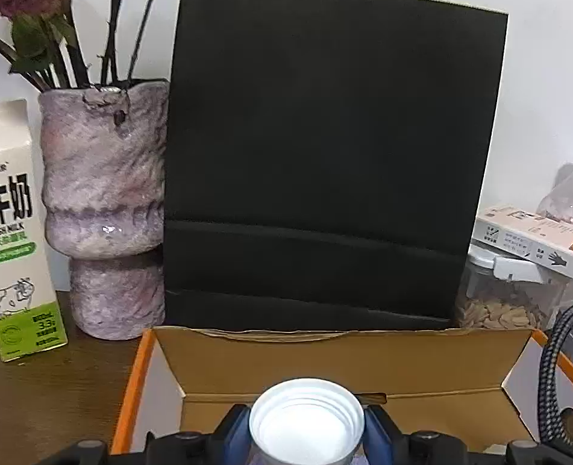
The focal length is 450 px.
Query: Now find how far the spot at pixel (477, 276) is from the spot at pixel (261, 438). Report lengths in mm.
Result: About 298 mm.
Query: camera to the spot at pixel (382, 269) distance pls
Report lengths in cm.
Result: About 36.6 cm.
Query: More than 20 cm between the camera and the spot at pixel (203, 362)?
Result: Yes.
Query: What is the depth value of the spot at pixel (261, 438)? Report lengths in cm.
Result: About 13.1 cm.
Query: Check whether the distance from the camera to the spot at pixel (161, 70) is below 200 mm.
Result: No.
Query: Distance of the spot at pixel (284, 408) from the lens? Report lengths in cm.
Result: About 14.3 cm.
